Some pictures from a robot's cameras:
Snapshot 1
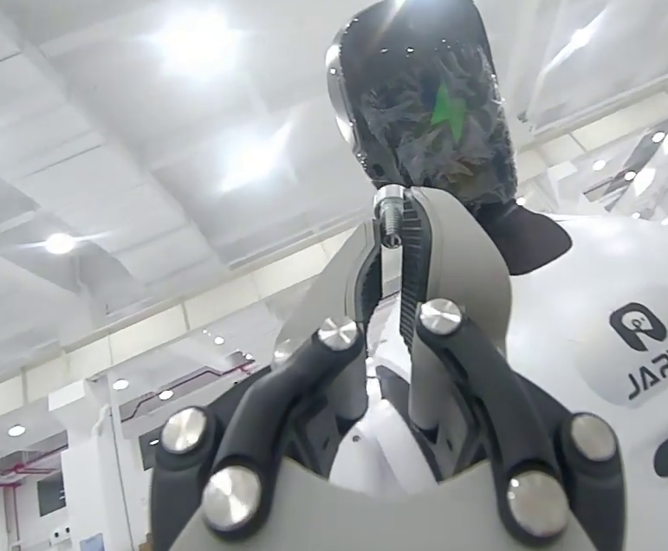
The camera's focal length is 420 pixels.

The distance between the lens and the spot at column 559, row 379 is 0.3 m.
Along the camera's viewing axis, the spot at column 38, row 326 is 5.4 m out.
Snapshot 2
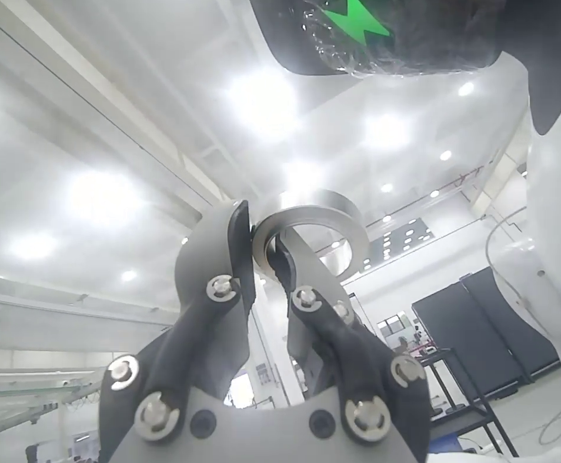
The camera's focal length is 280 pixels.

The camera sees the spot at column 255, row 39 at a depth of 4.1 m.
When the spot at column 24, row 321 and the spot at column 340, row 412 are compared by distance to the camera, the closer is the spot at column 340, row 412.
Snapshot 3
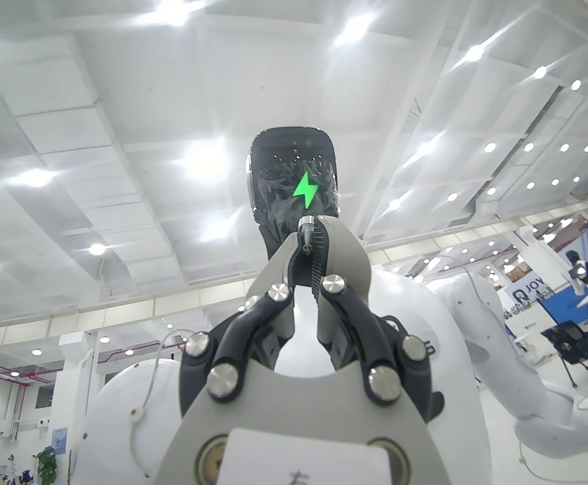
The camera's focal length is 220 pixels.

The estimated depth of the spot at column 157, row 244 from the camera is 4.3 m.
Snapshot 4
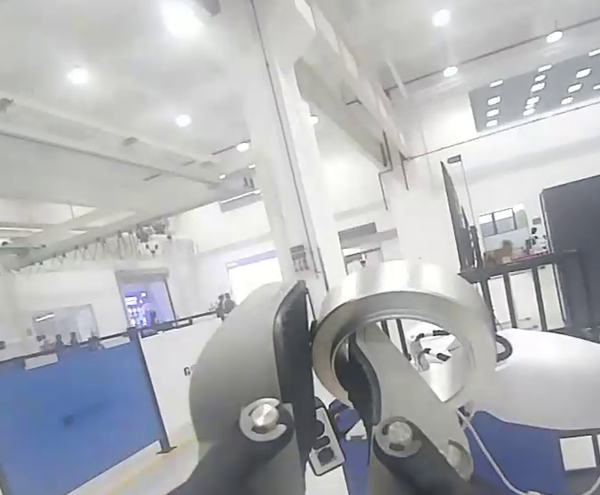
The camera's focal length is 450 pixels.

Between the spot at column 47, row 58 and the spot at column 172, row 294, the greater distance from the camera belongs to the spot at column 172, row 294.
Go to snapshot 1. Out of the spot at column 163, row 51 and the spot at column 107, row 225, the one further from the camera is the spot at column 107, row 225.
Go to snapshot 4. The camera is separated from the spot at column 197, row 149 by 6.3 m.
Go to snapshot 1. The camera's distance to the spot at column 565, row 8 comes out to 3.5 m.
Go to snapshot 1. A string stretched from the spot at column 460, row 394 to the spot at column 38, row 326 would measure 6.5 m.
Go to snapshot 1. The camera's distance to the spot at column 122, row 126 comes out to 3.8 m.
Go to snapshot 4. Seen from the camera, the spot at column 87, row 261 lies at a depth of 5.9 m.
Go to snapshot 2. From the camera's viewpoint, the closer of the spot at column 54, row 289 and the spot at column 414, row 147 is the spot at column 54, row 289.
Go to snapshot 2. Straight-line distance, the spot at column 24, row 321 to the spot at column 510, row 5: 5.7 m.
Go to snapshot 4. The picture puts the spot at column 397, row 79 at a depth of 6.6 m.
